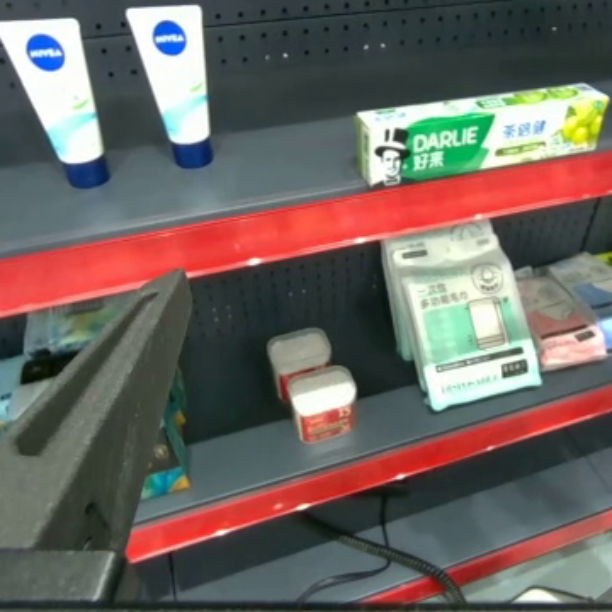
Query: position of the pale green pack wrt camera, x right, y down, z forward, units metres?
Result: (0.167, 0.076, 0.816)
